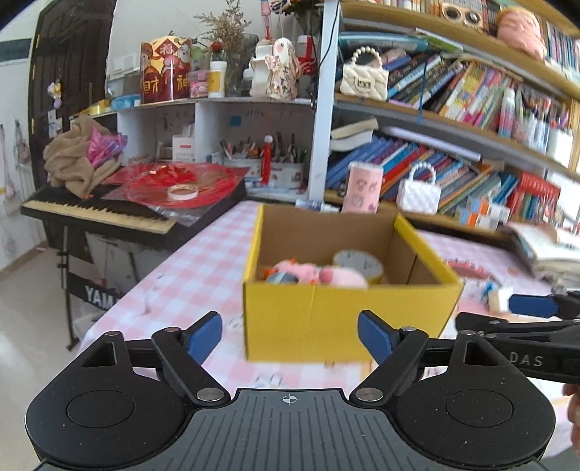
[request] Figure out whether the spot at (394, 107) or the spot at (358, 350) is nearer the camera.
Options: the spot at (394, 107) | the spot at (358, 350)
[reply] the spot at (358, 350)
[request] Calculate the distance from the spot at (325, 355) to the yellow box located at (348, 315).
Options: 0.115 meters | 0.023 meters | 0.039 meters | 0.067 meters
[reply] 0.067 meters
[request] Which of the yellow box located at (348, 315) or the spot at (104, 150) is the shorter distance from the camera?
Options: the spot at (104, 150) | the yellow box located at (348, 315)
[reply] the yellow box located at (348, 315)
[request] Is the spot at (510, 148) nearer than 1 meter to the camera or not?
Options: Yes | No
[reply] Yes
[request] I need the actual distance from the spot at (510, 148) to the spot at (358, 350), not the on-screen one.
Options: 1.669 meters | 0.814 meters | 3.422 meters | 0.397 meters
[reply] 0.814 meters
